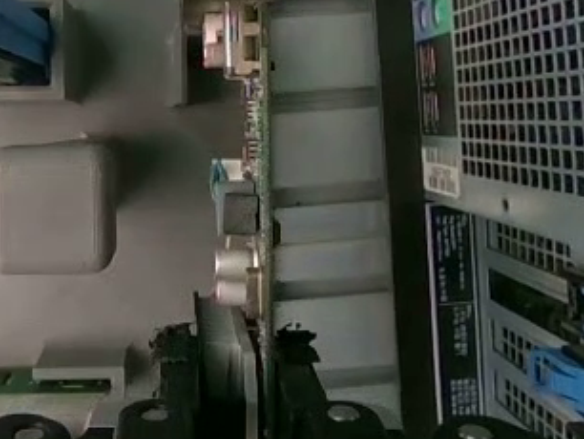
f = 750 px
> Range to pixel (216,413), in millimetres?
134 millimetres
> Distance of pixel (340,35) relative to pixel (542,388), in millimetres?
165 millimetres
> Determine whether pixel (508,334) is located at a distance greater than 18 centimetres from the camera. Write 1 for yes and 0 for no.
1
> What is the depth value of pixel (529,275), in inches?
10.7 inches
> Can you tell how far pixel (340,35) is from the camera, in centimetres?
31.4 centimetres
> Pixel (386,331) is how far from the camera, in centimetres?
33.5 centimetres
